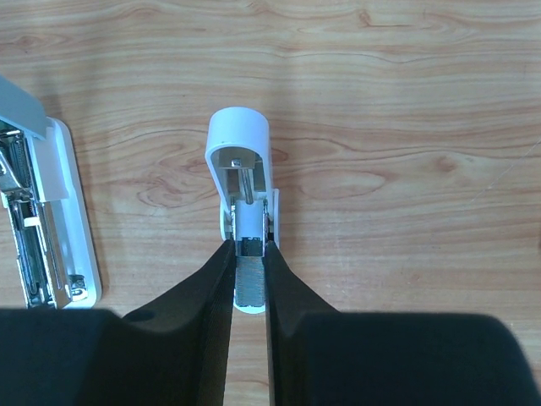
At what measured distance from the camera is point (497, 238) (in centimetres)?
18.8

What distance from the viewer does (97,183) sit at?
0.195 meters

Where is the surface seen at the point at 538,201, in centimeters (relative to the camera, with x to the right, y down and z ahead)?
(13.6, -0.1, 18.5)

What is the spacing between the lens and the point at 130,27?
184 mm

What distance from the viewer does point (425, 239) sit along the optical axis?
190 millimetres

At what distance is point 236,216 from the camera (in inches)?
6.58

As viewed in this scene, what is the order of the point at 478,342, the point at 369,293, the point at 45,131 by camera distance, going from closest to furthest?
the point at 478,342
the point at 45,131
the point at 369,293

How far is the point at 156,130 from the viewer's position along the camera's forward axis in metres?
0.190

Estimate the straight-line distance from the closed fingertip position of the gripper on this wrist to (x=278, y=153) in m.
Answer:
0.060

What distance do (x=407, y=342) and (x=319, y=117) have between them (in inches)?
6.45

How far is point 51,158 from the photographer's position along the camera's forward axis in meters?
0.176

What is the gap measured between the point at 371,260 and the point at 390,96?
84 millimetres

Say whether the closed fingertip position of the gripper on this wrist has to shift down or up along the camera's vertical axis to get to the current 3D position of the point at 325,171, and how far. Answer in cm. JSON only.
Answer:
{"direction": "up", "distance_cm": 3.5}

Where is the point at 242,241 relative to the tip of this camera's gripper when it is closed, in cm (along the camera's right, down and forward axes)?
(-0.5, -0.1, 2.0)

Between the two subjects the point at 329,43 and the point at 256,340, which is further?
the point at 256,340

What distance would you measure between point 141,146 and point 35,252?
7.2cm

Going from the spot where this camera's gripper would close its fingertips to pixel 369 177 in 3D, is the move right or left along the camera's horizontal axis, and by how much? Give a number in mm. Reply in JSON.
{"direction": "right", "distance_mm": 59}

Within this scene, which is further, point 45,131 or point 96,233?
point 96,233

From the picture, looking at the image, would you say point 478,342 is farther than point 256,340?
No

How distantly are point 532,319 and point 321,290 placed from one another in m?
0.112

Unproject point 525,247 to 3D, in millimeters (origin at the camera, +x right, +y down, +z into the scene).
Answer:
(132, 23, 188)

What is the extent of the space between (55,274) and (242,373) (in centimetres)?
11.2

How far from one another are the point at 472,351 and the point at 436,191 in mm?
170

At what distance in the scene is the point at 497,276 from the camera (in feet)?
0.626

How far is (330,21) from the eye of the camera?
18.0 cm

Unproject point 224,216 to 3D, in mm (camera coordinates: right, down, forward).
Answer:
(-22, 7, 174)

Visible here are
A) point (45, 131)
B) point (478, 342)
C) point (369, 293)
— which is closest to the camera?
point (478, 342)
